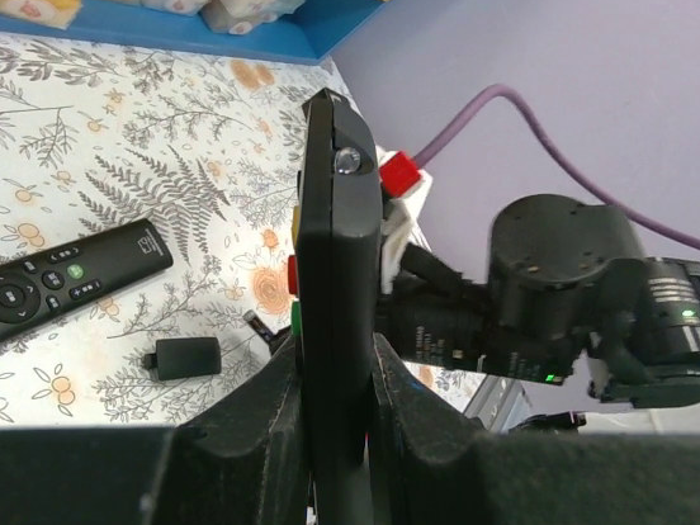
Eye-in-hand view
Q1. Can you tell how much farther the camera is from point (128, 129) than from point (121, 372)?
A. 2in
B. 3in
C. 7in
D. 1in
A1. B

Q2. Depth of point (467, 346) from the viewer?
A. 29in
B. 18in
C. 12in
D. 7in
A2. C

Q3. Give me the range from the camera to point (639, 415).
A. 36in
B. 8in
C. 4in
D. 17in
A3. D

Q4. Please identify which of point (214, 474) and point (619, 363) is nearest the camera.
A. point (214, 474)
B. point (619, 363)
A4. A

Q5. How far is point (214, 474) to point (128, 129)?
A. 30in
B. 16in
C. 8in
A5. B

